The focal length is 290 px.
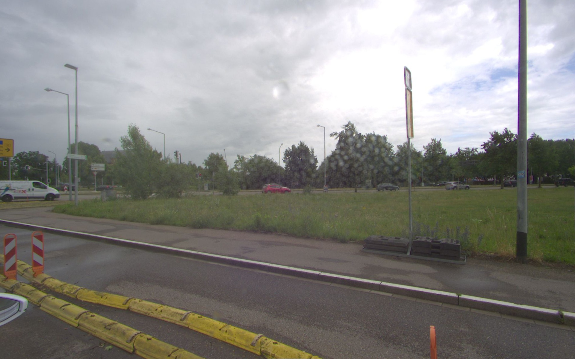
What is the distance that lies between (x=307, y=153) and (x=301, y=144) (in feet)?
8.90

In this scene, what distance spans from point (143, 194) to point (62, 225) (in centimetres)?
1375

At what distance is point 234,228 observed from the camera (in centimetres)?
907

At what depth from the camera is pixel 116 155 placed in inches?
934

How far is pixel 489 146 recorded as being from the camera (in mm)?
54086

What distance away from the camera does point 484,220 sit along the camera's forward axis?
34.1ft

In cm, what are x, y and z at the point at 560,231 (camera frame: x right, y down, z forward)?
(743, 122, 802)

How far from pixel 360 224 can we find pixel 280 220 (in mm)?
2740

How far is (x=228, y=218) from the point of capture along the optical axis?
9470 mm

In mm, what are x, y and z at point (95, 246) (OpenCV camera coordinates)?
(-5037, 1533, 7680)

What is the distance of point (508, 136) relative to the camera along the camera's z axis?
169 ft

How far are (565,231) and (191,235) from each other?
966 centimetres

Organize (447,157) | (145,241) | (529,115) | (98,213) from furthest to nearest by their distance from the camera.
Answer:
1. (447,157)
2. (98,213)
3. (145,241)
4. (529,115)

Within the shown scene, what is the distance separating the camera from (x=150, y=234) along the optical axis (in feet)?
28.0

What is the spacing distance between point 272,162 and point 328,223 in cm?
5828

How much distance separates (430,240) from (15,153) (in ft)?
79.2

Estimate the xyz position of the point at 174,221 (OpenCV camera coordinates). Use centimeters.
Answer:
(-408, 125, 1056)

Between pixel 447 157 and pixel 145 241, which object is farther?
pixel 447 157

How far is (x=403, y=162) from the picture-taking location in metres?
76.3

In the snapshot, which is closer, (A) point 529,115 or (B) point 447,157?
(A) point 529,115

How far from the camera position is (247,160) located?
224ft

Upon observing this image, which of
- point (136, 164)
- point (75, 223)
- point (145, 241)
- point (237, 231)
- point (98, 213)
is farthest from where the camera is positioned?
point (136, 164)

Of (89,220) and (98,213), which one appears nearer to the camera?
(89,220)
